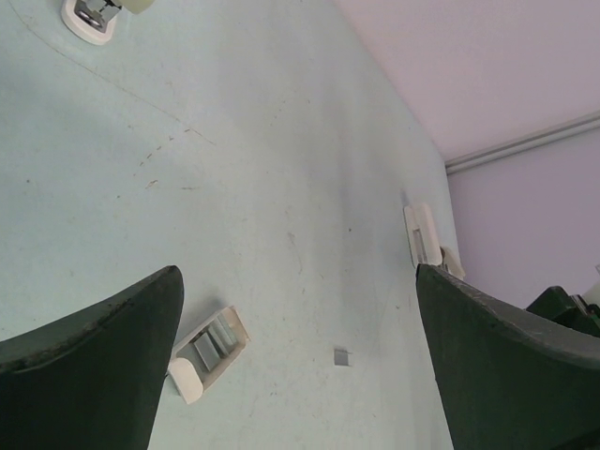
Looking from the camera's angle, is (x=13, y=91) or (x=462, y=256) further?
(x=462, y=256)

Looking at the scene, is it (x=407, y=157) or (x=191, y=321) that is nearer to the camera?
(x=191, y=321)

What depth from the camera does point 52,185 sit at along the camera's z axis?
21.6 centimetres

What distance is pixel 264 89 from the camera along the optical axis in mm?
411

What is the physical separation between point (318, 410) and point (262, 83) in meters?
0.316

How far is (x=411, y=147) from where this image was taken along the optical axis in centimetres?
78.8

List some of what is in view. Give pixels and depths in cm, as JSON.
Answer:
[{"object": "small white rectangular box", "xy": [209, 349], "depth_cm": 26.6}]

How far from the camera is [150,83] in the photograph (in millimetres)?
289

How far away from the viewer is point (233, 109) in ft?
1.182

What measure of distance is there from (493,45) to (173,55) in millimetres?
607

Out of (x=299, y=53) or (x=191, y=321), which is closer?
(x=191, y=321)

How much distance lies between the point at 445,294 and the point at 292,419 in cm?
25.2

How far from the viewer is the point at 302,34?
0.513 m

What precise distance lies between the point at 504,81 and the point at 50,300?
2.730ft

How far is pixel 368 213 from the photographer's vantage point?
1.788 ft

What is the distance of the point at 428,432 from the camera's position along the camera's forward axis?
1.754 ft

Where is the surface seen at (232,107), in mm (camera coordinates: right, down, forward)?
(-60, -105, 361)

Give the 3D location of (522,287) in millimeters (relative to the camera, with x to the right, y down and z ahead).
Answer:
(469, 131, 840)
